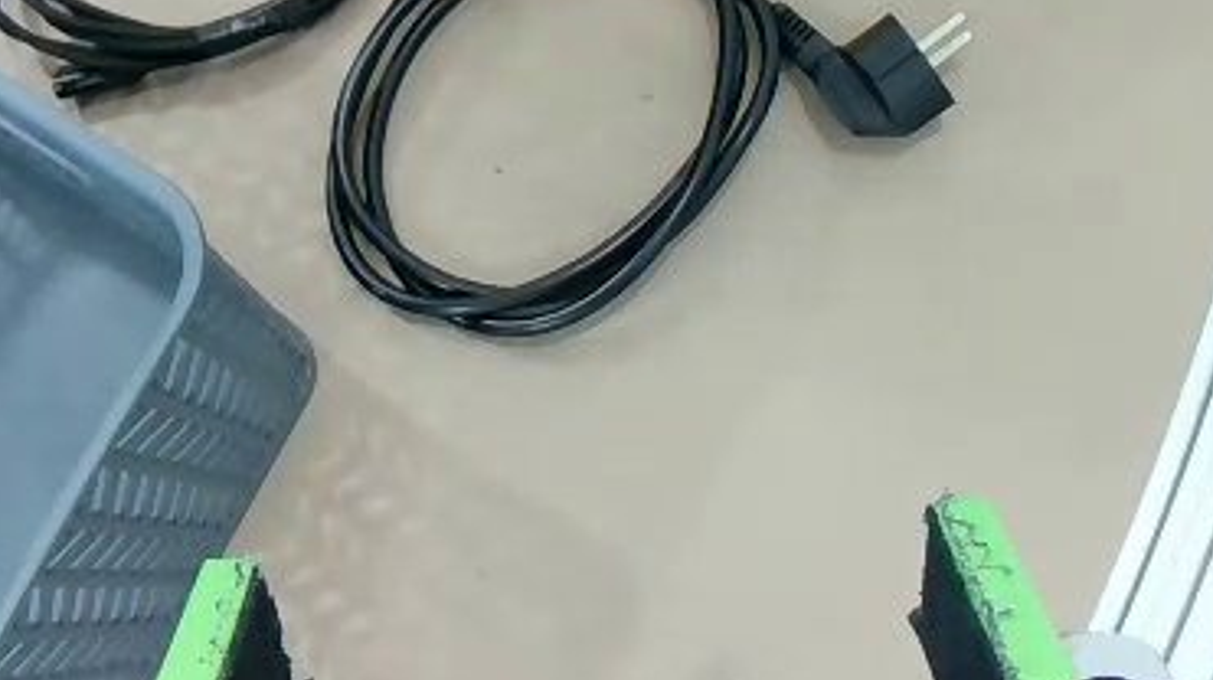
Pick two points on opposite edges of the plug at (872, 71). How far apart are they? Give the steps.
Physical size ≈ 3.6 cm
Endpoints: (870, 136), (874, 25)
Size in the image = √((874 - 870)² + (136 - 25)²) = 111 px
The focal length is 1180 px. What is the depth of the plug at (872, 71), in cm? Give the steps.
Distance from the camera = focal length · physical size / size in the image = 1180 · 3.6 / 111 = 38.3 cm
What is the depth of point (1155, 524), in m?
0.482
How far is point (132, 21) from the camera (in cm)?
40.9
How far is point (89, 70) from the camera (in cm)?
41.1
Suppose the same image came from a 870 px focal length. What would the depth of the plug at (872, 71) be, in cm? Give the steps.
Distance from the camera = focal length · physical size / size in the image = 870 · 3.6 / 111 = 28.2 cm
